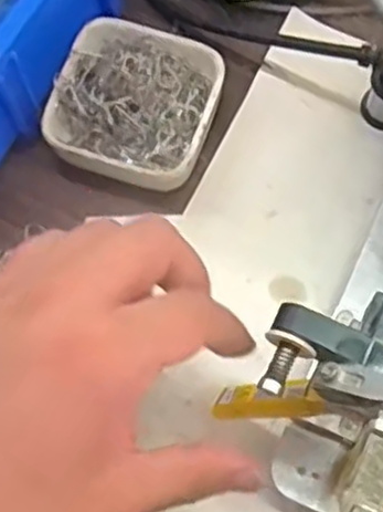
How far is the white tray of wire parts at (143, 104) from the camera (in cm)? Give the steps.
Opposite edges: (54, 81), (208, 136)
True size ≈ 8.9 cm
Size in pixels = √((208 − 54)² + (136 − 81)²) = 164 px
Focal length ≈ 780 px
Distance = focal length × true size / size in pixels = 780 × 8.9 / 164 = 42.3 cm
